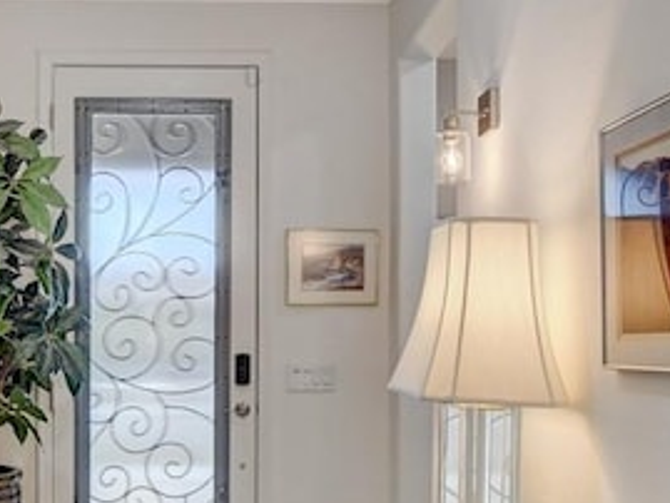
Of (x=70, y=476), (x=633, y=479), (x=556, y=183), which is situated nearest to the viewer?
(x=633, y=479)

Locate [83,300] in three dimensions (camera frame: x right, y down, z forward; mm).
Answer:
(-1067, 204, 3890)

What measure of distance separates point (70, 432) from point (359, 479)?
126cm

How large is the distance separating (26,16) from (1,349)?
4.94ft

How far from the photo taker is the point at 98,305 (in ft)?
12.9

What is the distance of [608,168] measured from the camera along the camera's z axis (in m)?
1.94

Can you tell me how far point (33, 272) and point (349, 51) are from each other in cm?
166

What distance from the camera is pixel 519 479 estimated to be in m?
2.42

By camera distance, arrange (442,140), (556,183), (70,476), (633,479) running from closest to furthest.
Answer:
(633,479) < (556,183) < (442,140) < (70,476)

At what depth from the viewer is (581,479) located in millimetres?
2067

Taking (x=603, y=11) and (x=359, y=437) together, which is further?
(x=359, y=437)

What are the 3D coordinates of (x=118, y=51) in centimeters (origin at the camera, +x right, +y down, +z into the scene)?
(-93, -86, 403)

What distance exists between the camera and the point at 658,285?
171 centimetres

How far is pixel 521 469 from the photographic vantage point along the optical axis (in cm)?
242

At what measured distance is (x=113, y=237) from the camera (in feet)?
12.9

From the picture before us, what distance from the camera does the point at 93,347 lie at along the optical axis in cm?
392

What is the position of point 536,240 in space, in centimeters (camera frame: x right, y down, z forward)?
(45, -2, 227)

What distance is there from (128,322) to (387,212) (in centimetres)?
121

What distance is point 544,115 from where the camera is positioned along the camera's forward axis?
7.76 feet

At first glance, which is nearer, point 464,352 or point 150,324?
point 464,352

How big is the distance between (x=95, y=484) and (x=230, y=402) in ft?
2.23

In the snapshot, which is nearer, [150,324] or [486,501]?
[486,501]

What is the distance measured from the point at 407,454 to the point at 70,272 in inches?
62.6
